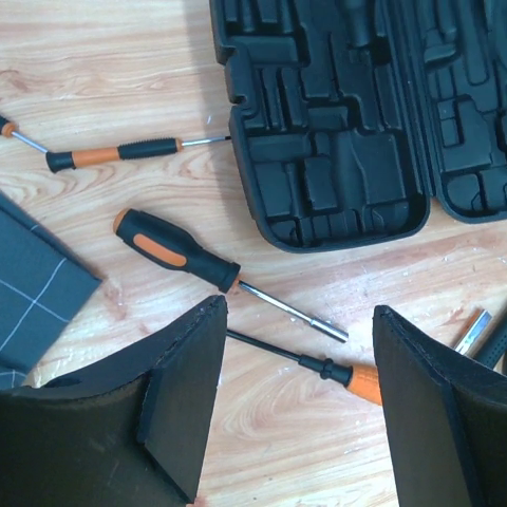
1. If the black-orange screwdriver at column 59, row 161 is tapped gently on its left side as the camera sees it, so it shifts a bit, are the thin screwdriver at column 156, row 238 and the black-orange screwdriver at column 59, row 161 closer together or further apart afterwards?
closer together
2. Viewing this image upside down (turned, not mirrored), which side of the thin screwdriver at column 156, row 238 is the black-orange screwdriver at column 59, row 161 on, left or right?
right
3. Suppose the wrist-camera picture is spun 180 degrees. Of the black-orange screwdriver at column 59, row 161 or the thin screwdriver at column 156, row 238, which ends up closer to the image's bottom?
the black-orange screwdriver
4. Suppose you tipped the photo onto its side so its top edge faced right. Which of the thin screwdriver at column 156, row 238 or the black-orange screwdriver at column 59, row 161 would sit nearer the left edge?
the thin screwdriver
